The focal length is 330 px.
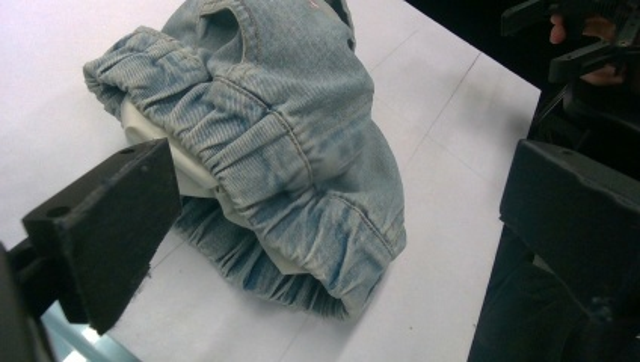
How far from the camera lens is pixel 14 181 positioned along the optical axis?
0.194 m

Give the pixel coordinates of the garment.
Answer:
(287, 151)

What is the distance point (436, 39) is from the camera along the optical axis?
475 millimetres

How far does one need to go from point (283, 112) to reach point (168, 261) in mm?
116

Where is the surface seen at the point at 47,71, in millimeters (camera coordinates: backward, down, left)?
(-242, -82, 203)

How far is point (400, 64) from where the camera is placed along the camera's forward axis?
40.9cm

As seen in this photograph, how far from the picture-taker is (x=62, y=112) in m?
0.228

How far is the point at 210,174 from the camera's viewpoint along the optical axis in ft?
0.532

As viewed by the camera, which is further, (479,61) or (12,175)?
(479,61)

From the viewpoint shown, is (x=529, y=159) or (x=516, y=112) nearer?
(x=529, y=159)

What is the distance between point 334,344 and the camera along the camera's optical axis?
20.5cm

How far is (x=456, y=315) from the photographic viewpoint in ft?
0.798

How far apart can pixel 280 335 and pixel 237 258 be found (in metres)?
0.053

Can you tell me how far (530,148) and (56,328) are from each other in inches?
8.36

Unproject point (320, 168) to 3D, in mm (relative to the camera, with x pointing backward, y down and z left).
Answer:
(-184, -7, 0)

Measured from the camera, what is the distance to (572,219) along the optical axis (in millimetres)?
71

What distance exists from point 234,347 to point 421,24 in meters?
0.490

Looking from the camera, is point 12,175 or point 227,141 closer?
point 227,141
